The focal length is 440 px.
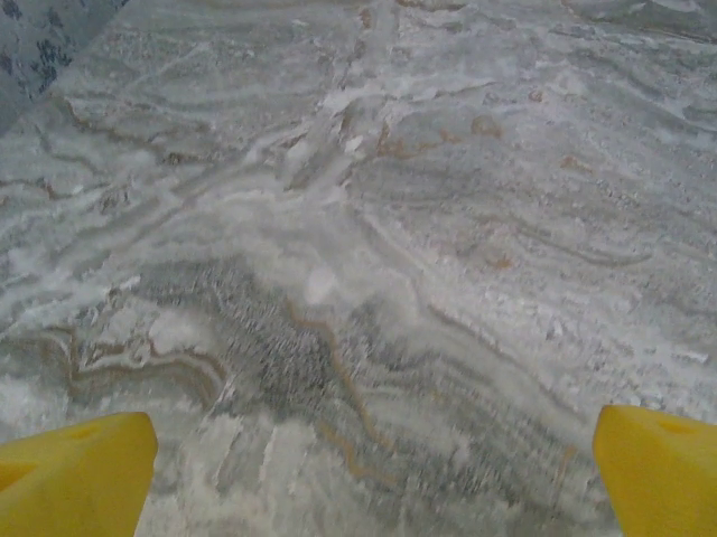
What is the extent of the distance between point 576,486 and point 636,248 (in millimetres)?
90

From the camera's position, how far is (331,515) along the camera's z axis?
12.2 cm

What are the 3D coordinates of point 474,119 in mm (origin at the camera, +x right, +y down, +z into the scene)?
(52, -71, 207)

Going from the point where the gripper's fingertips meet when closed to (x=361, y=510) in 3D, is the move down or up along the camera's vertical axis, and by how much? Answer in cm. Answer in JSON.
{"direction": "down", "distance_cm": 3.3}

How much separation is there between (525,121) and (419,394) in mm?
140

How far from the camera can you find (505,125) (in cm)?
20.3

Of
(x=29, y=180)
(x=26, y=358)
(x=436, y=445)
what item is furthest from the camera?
(x=29, y=180)

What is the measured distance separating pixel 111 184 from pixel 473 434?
185 mm

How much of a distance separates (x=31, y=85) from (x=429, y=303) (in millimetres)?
317

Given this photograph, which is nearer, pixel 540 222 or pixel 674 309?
pixel 674 309

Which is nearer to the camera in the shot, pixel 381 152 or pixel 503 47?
pixel 381 152

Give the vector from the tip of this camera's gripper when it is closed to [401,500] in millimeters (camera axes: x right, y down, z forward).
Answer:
(9, 30, 30)

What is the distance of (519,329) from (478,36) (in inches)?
7.02

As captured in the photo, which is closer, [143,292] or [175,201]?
[143,292]

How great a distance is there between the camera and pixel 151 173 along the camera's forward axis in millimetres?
201

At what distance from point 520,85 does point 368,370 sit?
0.540 ft

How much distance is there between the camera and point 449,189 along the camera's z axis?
184 millimetres

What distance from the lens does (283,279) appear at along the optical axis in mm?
165

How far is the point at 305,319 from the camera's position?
0.156 meters

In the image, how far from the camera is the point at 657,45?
0.752 feet

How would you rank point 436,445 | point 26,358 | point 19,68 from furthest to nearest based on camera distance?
1. point 19,68
2. point 26,358
3. point 436,445

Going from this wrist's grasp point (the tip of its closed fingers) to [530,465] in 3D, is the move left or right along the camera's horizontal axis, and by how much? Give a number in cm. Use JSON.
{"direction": "right", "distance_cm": 4.7}

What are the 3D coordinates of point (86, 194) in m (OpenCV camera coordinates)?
(-0.125, -0.034, 0.196)

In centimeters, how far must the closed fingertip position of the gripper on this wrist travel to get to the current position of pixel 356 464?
4.2

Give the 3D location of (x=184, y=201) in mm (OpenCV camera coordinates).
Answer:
(-78, -29, 190)

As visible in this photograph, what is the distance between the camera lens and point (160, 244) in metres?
0.178

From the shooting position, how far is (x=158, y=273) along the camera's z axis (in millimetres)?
170
